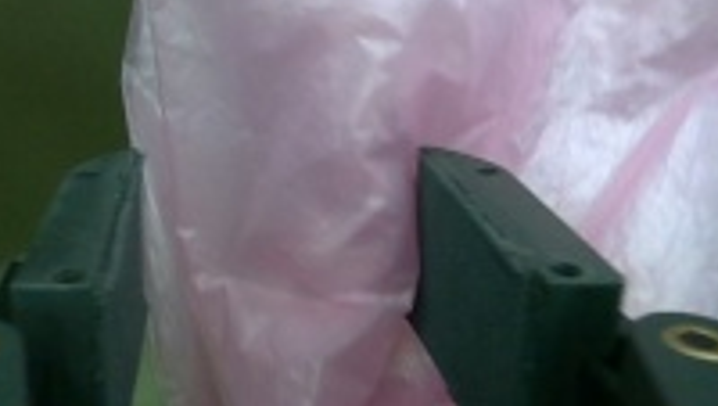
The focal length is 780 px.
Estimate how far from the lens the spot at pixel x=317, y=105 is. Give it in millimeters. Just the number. 102
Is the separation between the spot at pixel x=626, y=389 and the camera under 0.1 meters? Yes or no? Yes
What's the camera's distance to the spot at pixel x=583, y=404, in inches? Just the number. 3.1
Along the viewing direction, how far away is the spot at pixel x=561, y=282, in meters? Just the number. 0.075
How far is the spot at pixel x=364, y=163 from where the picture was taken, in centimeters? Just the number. 10.2
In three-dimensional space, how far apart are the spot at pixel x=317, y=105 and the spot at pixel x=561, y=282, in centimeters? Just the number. 4.1
